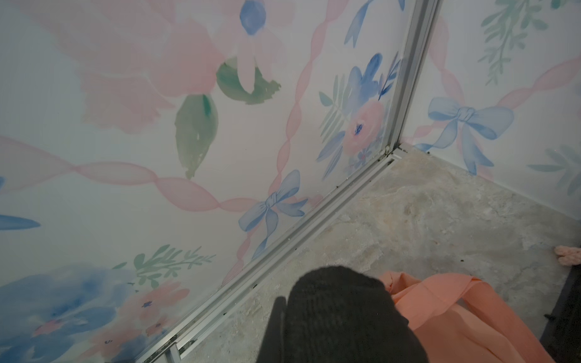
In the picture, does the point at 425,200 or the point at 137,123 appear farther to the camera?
the point at 425,200

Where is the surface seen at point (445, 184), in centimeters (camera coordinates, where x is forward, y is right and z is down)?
(44.9, 32.5, 0.7)

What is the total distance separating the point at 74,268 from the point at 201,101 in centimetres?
20.6

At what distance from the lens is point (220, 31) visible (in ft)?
0.651

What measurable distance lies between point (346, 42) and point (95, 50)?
0.300 metres

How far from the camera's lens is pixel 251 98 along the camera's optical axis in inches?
10.01

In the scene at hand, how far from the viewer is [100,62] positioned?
15.4 cm

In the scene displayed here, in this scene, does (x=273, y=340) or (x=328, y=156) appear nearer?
(x=273, y=340)

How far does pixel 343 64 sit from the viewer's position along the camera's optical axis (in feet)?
1.120

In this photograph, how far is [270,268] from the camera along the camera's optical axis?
0.393m

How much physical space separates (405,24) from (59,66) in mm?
493

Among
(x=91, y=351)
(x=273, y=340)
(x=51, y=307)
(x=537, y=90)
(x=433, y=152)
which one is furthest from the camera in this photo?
(x=433, y=152)

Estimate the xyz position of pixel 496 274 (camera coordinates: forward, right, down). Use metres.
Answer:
(0.330, 0.321, 0.136)

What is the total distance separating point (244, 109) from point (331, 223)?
268mm

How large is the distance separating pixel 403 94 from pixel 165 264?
0.554m

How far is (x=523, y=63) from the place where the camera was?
0.348 metres

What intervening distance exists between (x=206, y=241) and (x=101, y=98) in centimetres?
21.9

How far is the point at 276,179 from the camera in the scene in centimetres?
36.4

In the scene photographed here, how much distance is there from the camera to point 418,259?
35.8cm

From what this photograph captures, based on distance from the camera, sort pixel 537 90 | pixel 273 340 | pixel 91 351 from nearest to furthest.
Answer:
pixel 273 340
pixel 91 351
pixel 537 90

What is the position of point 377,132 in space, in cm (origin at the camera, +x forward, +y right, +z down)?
(54.2, 22.1, -11.6)

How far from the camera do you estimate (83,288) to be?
230 millimetres
